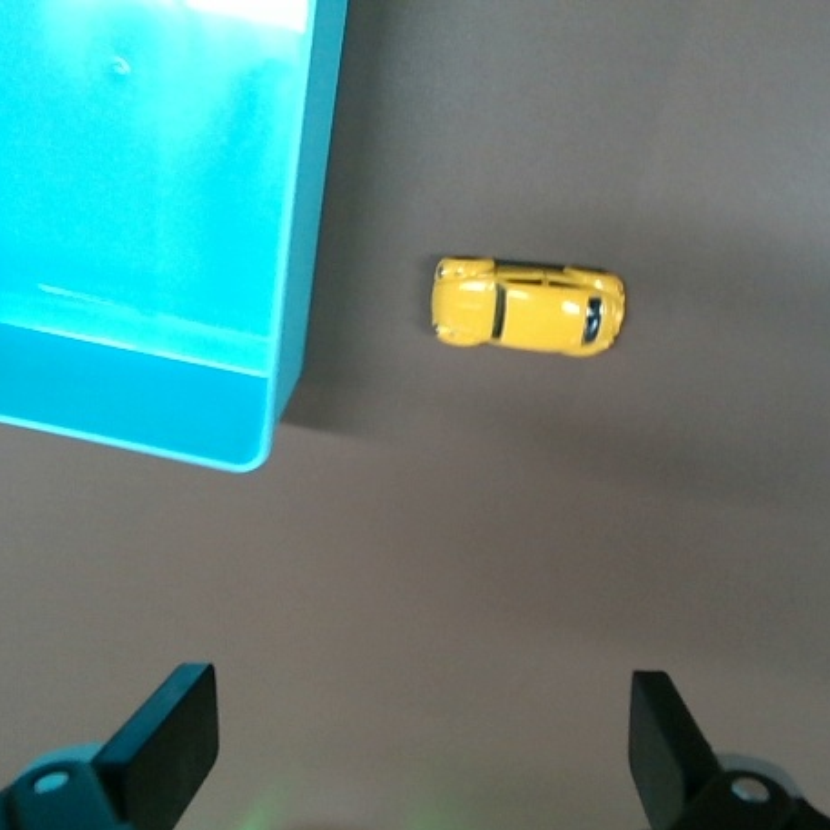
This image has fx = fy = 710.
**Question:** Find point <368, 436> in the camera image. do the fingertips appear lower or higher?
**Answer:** lower

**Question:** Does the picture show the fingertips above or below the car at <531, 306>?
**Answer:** below

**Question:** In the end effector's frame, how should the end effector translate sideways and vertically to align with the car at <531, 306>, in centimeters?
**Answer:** right 4.3, up 11.6

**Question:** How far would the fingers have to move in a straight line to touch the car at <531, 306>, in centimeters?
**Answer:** 25.0

